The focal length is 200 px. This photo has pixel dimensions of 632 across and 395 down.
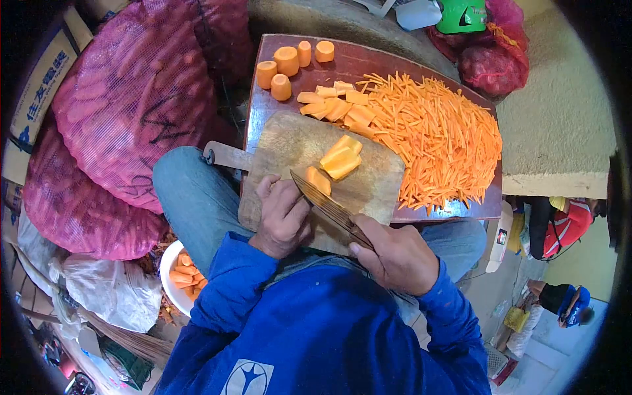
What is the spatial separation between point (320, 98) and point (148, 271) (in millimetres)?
984

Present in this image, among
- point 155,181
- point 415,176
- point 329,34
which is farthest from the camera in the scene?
point 329,34

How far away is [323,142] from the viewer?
1.214 feet

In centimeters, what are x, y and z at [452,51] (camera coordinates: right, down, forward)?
(59.5, -64.7, 53.4)

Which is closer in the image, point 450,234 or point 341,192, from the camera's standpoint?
point 341,192

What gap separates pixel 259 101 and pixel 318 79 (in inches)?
5.44

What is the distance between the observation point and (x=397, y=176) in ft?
1.302

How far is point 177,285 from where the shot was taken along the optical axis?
0.650 meters

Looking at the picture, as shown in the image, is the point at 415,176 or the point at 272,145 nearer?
the point at 272,145

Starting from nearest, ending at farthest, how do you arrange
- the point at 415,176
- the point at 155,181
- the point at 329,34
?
the point at 155,181
the point at 415,176
the point at 329,34

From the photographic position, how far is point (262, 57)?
36.6 cm

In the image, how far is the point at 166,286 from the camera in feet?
1.982

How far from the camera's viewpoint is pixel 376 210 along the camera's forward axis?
393 millimetres

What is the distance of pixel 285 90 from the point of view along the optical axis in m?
0.343

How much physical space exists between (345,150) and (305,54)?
22.2cm

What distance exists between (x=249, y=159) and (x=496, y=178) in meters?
0.796

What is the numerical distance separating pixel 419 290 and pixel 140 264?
1.034 m

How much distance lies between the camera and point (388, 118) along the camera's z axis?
1.246 ft

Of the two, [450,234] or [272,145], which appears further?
[450,234]

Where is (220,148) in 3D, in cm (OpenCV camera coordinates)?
(-18.0, -10.1, 35.1)

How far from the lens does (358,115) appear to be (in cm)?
37.5

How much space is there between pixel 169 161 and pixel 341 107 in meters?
0.344

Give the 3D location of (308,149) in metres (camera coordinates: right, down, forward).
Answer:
(-0.011, -0.096, 0.366)
